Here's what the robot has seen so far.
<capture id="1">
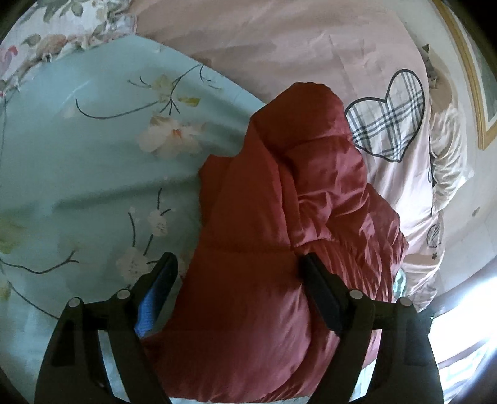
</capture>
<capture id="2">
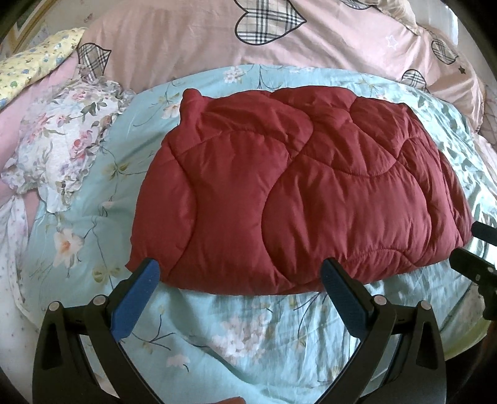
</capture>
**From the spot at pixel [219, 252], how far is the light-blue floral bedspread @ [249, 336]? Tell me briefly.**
11.8 cm or so.

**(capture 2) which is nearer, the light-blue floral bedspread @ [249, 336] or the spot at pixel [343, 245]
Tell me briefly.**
The closer one is the spot at pixel [343, 245].

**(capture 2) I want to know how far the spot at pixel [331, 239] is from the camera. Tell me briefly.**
Estimated at 14.4 cm.

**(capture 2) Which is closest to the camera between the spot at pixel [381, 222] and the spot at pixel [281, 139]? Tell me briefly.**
Going with the spot at pixel [381, 222].

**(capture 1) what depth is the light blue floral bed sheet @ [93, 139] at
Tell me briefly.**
Roughly 12.5 cm from the viewpoint.

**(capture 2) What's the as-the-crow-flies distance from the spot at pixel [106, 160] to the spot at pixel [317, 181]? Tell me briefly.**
Looks like 45.0 cm.

